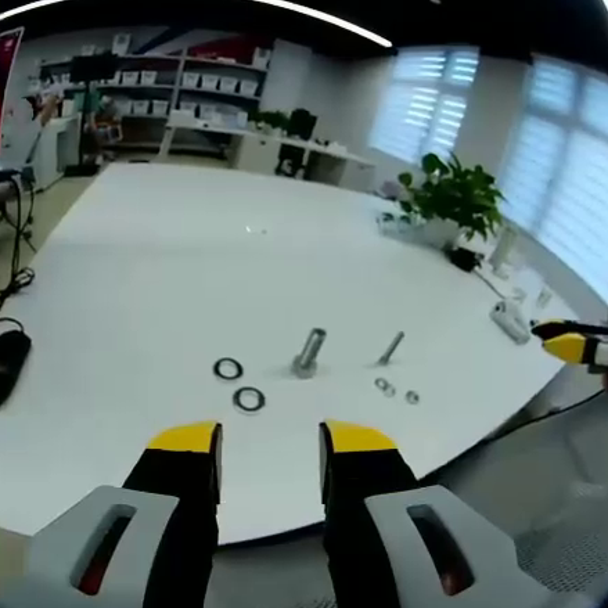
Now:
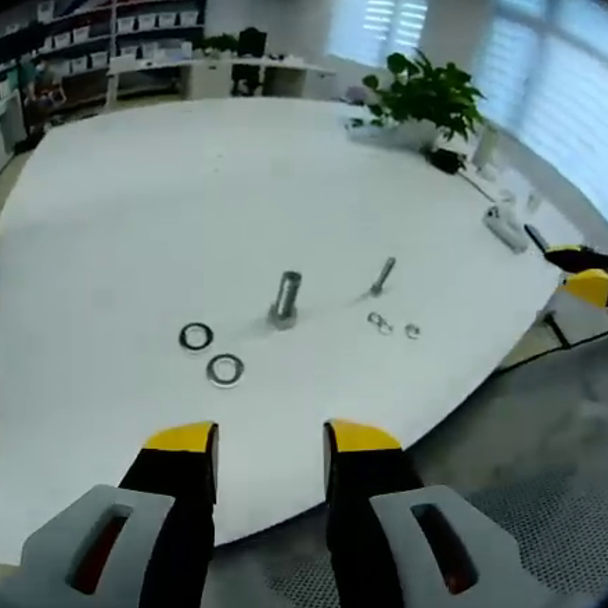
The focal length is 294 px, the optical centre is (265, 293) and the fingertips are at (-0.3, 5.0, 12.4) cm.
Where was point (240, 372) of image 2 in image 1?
[262, 404]
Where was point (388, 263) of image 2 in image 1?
[397, 337]
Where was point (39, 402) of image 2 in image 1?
[68, 387]
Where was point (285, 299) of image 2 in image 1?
[310, 351]
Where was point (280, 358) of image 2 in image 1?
[298, 399]
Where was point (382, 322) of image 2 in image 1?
[387, 386]
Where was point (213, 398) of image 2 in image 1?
[235, 419]
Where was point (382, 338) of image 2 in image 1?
[386, 399]
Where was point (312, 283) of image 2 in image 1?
[332, 344]
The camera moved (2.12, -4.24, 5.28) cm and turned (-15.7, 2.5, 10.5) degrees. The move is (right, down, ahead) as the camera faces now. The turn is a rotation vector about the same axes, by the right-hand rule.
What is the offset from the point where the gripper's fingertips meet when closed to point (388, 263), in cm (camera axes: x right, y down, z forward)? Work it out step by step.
Match in image 1: (397, 337)
Lens distortion: too large to triangulate
Depth ≈ 32.7 cm
Right of the camera ≈ 14.6 cm
Down from the camera ≈ -3.5 cm
From the fingertips = (right, down, depth) - fingertips = (14.6, -3.5, 32.7) - (-0.3, 5.0, 12.4) = (14.9, -8.5, 20.3) cm
Between the fingers? no
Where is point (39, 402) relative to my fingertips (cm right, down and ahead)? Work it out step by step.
Match in image 1: (68, 387)
Lens distortion: too large to triangulate
Depth ≈ 21.9 cm
Right of the camera ≈ -23.1 cm
Down from the camera ≈ 11.1 cm
From the fingertips = (right, down, depth) - fingertips = (-23.1, 11.1, 21.9) - (-0.3, 5.0, 12.4) = (-22.8, 6.1, 9.5) cm
Between the fingers? no
